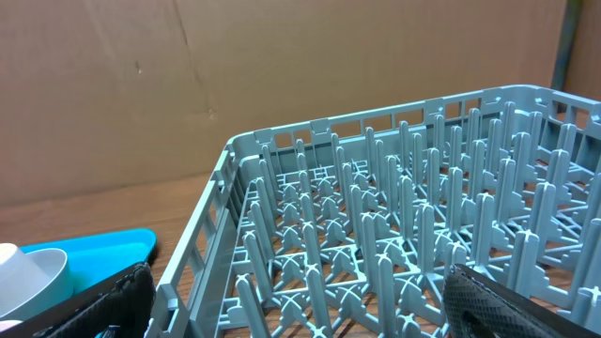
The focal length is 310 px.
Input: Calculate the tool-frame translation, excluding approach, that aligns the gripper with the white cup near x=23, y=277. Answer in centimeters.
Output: Shift 30.1 centimeters to the left and 17.6 centimeters down.
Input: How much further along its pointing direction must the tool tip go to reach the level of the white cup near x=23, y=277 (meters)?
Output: Roughly 0.177 meters.
